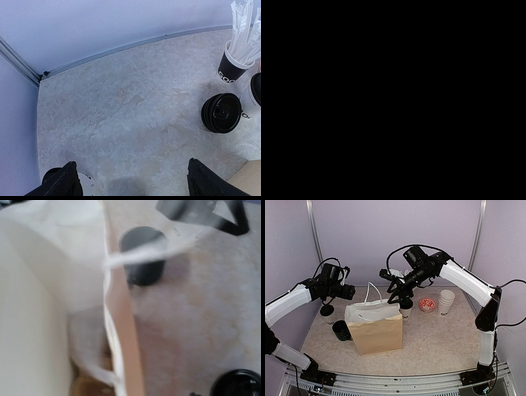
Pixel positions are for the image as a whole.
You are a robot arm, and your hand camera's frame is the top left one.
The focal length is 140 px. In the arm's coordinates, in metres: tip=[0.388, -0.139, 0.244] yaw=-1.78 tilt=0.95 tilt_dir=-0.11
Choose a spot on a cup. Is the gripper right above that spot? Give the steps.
Cup: at (86, 182)
Where the gripper would land: (147, 168)
Offset right in the picture ≈ -0.122 m
Offset up in the picture ≈ -0.033 m
Picture right, in the arm's axes = (cos(yaw), sin(yaw)) = (cos(-1.78), sin(-1.78)) = (-0.208, -0.978)
Picture up, in the arm's axes = (-sin(yaw), cos(yaw)) = (0.978, -0.208)
Move = offset right × picture right + offset up × picture up = -0.122 × (-0.208, -0.978) + (-0.033) × (0.978, -0.208) = (-0.007, 0.126) m
Target = tip + move = (0.388, -0.139) + (-0.007, 0.126) = (0.381, -0.013) m
Length of the move = √((-0.007)² + 0.126²) = 0.126 m
Lined up (within 0.02 m)? 0.126 ≥ 0.02, so no
